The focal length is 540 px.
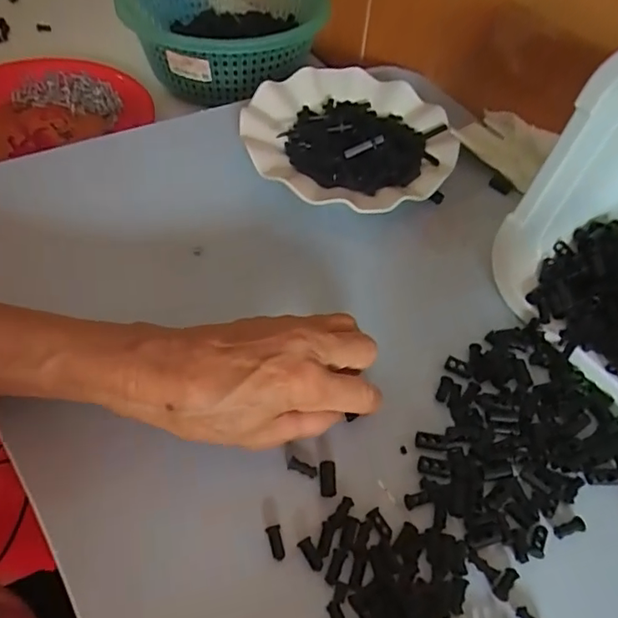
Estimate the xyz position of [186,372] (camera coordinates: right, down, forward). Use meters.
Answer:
(-0.059, 0.031, 0.260)

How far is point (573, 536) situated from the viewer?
29.1 cm

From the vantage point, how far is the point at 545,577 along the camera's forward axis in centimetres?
27.8

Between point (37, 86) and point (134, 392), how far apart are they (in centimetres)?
52.6

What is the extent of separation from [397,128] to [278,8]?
0.317 metres

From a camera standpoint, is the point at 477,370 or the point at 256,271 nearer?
the point at 477,370

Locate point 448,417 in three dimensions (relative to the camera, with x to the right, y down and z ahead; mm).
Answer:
(85, 66, 331)

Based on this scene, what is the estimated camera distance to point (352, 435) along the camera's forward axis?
0.319m

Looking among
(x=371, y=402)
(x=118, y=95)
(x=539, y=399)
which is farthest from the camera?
(x=118, y=95)

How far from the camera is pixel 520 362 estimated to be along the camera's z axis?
1.164ft

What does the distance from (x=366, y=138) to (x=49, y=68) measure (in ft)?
1.385

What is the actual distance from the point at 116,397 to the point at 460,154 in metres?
0.339

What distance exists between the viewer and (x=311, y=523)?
0.287 m

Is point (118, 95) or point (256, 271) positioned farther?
point (118, 95)

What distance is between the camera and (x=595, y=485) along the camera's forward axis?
308 mm

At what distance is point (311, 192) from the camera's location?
1.382 ft

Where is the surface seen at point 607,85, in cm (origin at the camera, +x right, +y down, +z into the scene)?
(16.0, -11.9, 28.8)

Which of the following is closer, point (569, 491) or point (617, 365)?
point (569, 491)

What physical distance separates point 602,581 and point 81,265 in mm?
415

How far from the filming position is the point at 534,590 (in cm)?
27.3

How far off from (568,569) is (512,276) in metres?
0.184

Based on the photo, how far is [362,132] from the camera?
1.460 ft

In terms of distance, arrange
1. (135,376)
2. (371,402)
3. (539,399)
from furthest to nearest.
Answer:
(539,399) → (371,402) → (135,376)
